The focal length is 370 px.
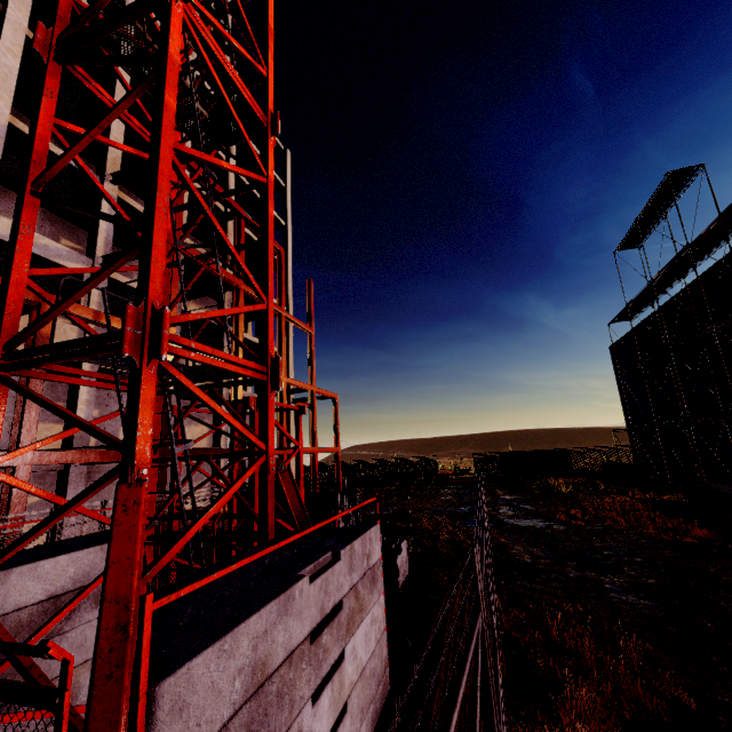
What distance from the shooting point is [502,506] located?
826 inches

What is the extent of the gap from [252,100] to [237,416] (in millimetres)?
5742

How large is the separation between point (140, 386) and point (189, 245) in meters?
3.11

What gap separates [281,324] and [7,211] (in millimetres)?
12699

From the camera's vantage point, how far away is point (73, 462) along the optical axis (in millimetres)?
9570

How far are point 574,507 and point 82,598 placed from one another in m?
20.2

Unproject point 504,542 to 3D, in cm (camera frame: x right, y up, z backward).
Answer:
(494, -628, -1300)

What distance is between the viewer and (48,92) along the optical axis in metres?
5.47

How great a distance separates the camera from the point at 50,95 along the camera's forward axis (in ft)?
18.0

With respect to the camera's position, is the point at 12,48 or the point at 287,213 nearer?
the point at 12,48

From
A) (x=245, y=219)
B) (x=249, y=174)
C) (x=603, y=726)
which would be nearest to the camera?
(x=603, y=726)

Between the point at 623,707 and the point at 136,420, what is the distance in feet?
22.3

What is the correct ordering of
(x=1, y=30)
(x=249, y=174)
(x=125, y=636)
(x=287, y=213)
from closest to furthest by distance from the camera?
1. (x=125, y=636)
2. (x=249, y=174)
3. (x=1, y=30)
4. (x=287, y=213)

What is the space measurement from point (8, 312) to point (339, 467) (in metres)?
23.9

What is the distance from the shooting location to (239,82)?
6371mm

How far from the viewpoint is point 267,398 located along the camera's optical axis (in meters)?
5.88

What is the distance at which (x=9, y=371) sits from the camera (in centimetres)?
449

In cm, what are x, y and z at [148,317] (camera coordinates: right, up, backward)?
(-230, 51, -386)

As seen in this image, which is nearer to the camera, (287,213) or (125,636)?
(125,636)

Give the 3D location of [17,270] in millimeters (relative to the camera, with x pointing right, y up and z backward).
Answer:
(-4565, 1252, -4797)

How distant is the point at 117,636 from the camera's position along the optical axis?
8.87 feet

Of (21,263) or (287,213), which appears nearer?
(21,263)

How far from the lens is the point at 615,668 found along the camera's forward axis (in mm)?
5535
